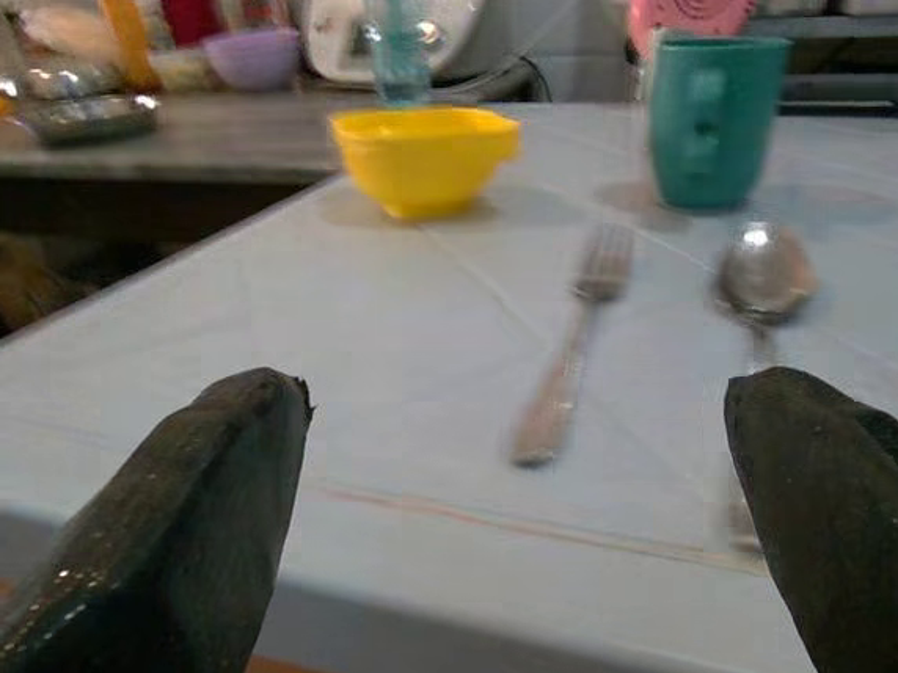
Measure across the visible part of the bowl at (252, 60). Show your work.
True size ≈ 13.4 cm
Opposite edges: (210, 65), (299, 56)
Apparent size = √((299 − 210)² + (65 − 56)²) = 89 px
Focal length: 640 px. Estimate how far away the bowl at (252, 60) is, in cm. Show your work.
Depth = focal length × true size / apparent size = 640 × 13.4 / 89 = 96.4 cm
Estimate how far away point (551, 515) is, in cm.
17.8
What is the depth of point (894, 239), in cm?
34.9
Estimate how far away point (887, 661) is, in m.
0.065
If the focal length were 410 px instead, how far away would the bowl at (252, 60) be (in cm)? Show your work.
Depth = focal length × true size / apparent size = 410 × 13.4 / 89 = 61.7 cm
